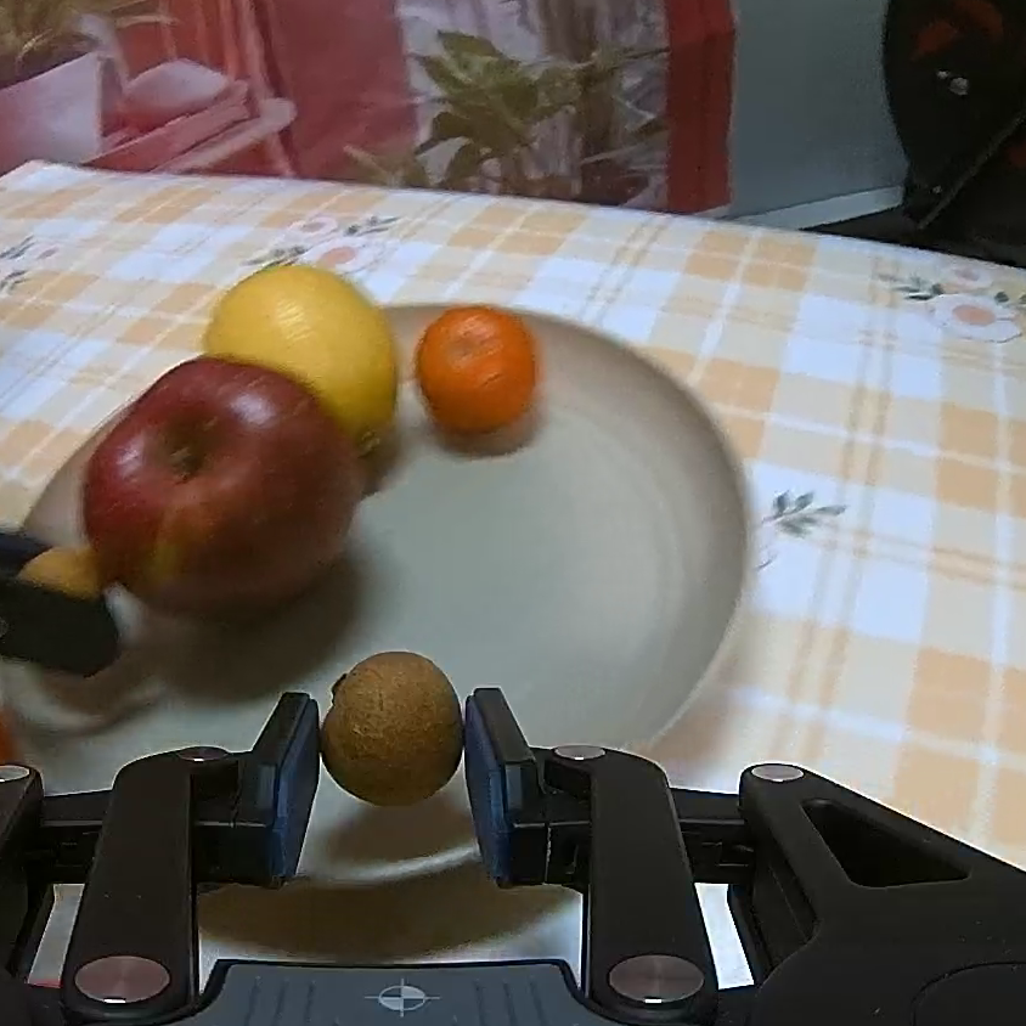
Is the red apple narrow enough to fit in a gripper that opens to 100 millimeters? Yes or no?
yes
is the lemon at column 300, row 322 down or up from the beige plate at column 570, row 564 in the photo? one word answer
up
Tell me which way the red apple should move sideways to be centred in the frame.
right
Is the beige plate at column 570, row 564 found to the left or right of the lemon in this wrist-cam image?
right
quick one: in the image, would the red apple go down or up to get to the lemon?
up
